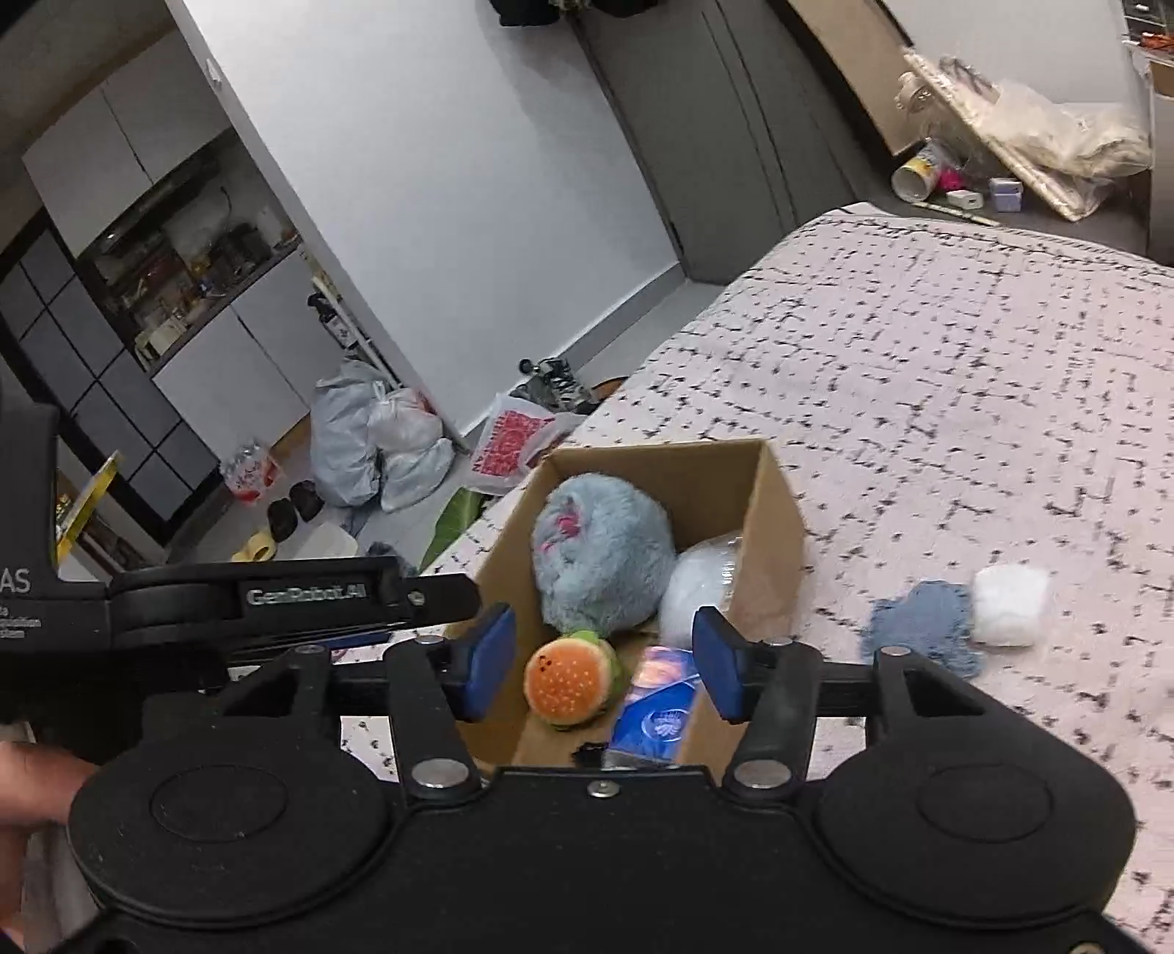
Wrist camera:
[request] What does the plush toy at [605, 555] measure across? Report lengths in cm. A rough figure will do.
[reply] 8 cm
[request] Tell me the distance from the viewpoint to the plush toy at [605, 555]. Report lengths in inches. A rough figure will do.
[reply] 12 in
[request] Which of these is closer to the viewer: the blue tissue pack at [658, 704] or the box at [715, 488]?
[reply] The blue tissue pack
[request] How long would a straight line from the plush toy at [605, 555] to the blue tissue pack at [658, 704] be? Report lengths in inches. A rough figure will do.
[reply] 3 in
